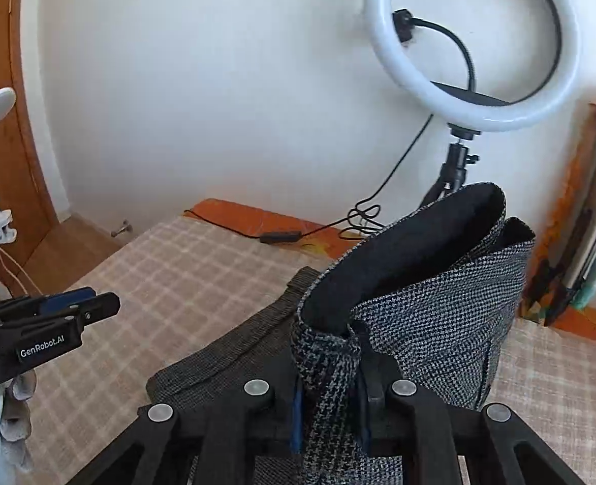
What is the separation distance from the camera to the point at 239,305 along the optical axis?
0.38 metres

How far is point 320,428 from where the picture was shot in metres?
0.08

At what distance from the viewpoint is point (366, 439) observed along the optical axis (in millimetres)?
63

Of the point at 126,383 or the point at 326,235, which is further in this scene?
the point at 326,235

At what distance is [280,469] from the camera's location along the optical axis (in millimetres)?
187

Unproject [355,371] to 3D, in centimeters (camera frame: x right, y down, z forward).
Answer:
(1.6, 3.7, 8.5)

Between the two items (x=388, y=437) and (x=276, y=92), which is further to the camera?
(x=276, y=92)

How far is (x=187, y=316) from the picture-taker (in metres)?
0.37

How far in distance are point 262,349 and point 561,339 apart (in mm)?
384

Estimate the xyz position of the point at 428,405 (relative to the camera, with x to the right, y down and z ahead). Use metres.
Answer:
(0.032, 0.041, 0.066)

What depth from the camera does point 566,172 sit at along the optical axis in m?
0.28

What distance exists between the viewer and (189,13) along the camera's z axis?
0.45m

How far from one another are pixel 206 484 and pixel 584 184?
43.2 centimetres

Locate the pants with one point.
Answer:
(421,324)

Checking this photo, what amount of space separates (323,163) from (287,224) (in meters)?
0.13

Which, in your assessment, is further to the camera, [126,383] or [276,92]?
[276,92]

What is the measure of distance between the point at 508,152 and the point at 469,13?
183 mm

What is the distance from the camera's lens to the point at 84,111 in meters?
0.82
